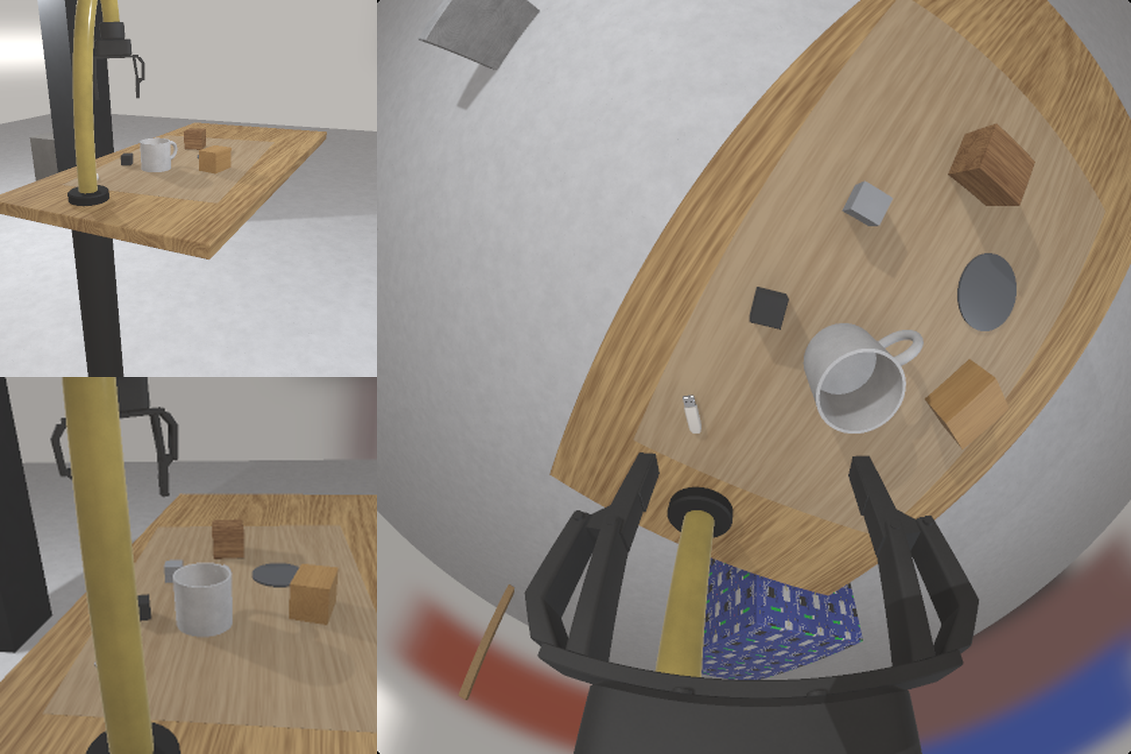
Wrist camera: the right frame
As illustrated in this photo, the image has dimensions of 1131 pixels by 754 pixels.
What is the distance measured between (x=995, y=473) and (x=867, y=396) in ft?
5.248

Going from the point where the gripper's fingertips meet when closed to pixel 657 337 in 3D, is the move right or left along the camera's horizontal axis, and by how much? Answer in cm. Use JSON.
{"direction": "left", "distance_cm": 9.9}

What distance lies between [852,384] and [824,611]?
113.6 cm

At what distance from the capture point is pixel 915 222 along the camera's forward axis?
0.908 feet

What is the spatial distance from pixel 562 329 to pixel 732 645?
1320 mm

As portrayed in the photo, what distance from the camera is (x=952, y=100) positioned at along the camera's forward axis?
0.703 feet

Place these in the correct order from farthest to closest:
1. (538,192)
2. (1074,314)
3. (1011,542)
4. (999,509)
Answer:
(1011,542) → (999,509) → (538,192) → (1074,314)

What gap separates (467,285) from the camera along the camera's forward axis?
3.097 ft

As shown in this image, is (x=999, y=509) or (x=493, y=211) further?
(x=999, y=509)

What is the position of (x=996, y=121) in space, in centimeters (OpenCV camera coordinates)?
(27.1, -28.5, 21.7)

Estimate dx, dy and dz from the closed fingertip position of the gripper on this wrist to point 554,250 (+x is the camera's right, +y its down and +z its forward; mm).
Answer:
(-676, -470, 762)

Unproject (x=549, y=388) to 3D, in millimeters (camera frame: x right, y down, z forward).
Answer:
(-806, 45, 1135)

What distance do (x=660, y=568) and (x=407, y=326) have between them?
192.5 cm

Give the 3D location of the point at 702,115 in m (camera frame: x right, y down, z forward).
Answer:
(-0.154, -0.779, 0.760)

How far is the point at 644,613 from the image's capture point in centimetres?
190.8

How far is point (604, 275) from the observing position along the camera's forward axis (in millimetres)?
964

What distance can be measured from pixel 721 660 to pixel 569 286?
1592 mm

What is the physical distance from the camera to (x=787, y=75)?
217 millimetres

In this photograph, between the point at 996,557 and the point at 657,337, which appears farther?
the point at 996,557

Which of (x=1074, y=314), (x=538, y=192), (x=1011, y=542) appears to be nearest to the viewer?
(x=1074, y=314)

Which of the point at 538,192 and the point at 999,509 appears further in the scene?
the point at 999,509

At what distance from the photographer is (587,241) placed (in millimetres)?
915

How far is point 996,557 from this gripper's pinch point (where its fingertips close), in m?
2.736

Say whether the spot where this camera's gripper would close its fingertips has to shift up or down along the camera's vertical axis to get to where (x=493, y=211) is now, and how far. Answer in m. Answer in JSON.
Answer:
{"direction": "up", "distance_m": 0.649}

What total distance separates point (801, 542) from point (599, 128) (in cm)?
121.7

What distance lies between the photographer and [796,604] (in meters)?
0.997

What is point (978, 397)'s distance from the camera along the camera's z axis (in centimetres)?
29.5
